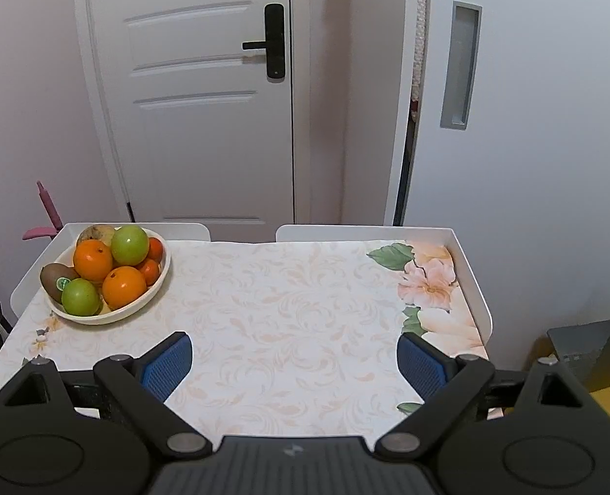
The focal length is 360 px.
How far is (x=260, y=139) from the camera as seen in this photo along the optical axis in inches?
53.50

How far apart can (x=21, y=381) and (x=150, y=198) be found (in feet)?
5.272

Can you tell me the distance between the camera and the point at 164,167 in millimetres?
1432

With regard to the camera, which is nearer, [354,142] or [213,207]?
[354,142]

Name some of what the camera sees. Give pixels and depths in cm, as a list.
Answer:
- cabinet (531, 122): 49.9 cm
- table (287, 302): 47.0 cm
- green sticker (63, 284): 41.4 cm
- cream bowl (151, 292): 43.4 cm

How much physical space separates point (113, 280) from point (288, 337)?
233mm

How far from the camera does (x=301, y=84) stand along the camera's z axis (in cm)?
121.9

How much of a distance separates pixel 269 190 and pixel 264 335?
44.52 inches

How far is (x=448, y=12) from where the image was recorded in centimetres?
40.5

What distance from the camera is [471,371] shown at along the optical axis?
0.083m

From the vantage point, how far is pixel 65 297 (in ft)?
1.305

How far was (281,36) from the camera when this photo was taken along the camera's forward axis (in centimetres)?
109.9

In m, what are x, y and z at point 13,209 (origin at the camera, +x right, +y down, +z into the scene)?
(-0.891, -0.120, 0.853)

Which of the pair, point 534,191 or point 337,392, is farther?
point 534,191

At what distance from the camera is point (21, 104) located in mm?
821

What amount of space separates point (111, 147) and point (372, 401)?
146.3 centimetres

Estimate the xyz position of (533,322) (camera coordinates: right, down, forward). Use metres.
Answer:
(0.602, 0.194, 0.811)

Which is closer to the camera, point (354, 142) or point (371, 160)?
point (371, 160)
